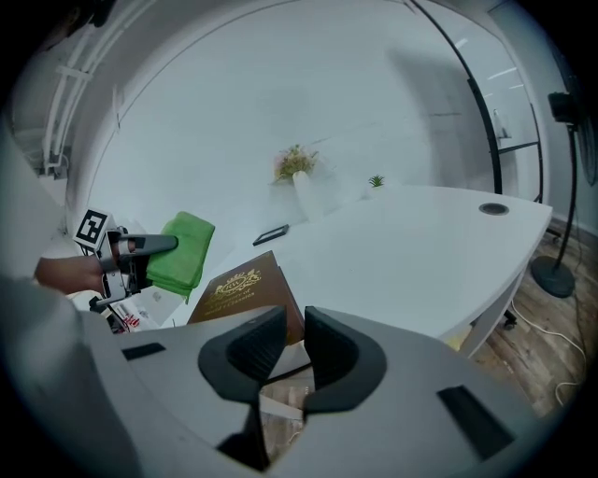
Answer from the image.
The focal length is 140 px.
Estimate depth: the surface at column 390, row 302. approx. 13.1cm
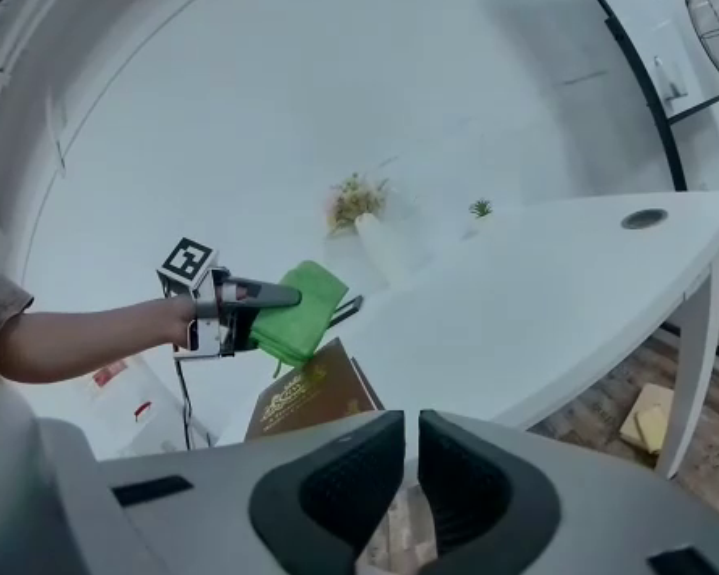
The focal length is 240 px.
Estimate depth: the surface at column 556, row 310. approx. 18.6cm
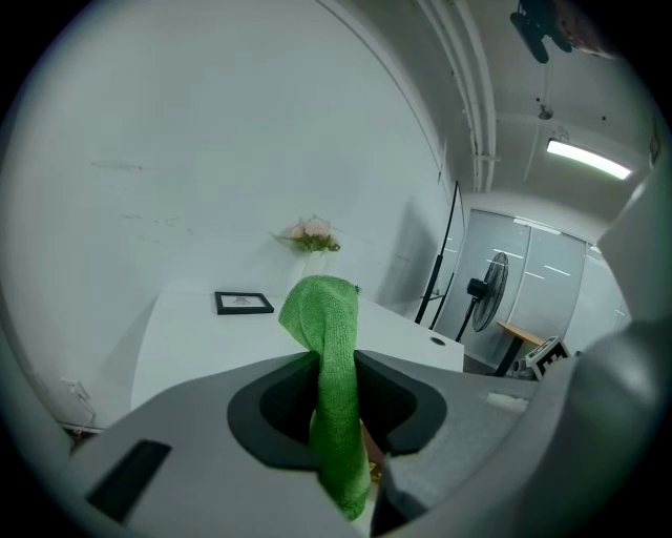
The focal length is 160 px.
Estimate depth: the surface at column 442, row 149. approx. 139.5cm
